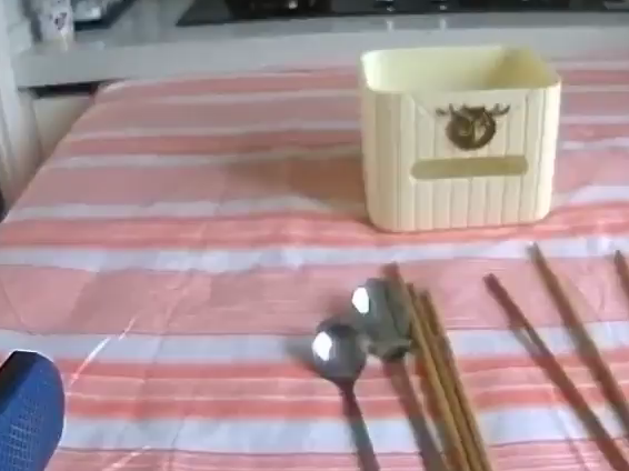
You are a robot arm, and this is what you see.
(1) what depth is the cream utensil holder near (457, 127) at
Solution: about 53.7 centimetres
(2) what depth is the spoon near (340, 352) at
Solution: about 42.2 centimetres
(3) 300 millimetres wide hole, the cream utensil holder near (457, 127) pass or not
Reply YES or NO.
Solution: YES
